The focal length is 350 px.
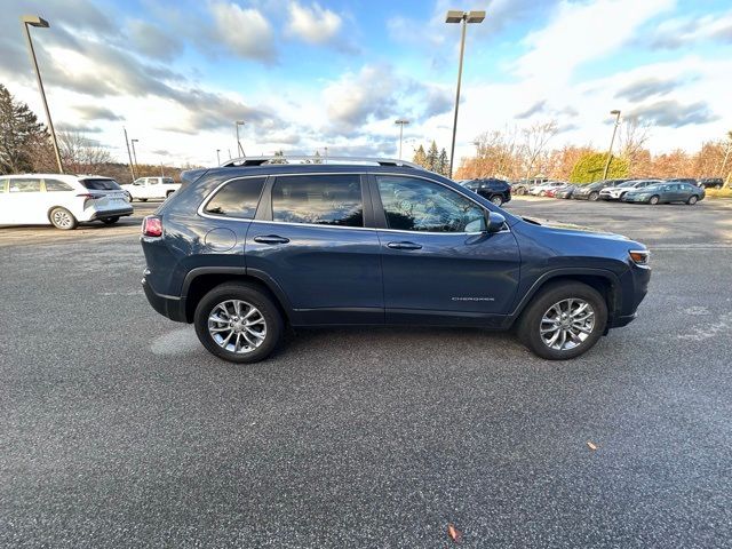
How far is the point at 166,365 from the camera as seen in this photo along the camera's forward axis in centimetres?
326

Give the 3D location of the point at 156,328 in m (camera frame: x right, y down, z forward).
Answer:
(-2.47, 0.64, 4.06)

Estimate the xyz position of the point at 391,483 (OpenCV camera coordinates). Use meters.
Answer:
(0.15, 1.22, 2.02)

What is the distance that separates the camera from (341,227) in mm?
3070

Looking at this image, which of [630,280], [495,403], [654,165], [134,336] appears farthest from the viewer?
[654,165]

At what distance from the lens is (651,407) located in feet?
8.70

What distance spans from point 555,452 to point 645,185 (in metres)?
30.2

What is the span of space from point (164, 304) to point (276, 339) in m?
1.11

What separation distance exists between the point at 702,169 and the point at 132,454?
3435 inches

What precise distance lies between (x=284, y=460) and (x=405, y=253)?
182 centimetres

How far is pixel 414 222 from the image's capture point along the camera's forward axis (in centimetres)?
310

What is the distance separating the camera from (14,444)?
2297 millimetres

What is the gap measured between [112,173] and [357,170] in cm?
5840

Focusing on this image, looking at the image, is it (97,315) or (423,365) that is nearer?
(423,365)

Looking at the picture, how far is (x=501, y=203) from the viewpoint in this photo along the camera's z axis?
23109 mm

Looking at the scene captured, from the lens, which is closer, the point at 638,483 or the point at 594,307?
the point at 638,483

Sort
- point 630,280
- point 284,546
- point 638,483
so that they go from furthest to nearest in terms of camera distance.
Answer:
point 630,280
point 638,483
point 284,546

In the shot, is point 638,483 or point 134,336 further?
point 134,336

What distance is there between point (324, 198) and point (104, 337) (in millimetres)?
2953

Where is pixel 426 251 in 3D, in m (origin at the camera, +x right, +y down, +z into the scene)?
(0.52, -0.20, 3.02)

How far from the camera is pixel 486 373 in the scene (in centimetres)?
310

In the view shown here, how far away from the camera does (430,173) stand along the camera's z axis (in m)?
3.25

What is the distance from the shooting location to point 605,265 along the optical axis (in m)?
3.14
